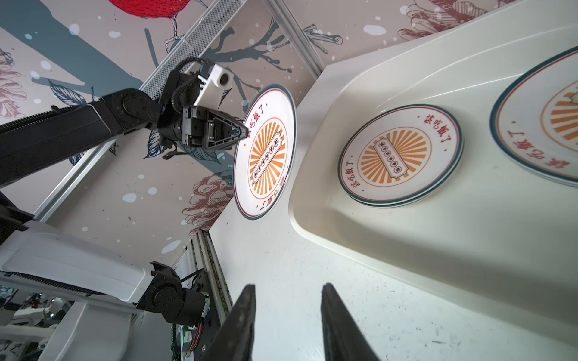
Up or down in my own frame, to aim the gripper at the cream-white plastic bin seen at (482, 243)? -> down
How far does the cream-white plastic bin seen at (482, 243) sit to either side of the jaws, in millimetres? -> 209 to the right
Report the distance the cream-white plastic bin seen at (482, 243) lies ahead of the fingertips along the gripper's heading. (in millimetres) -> 99
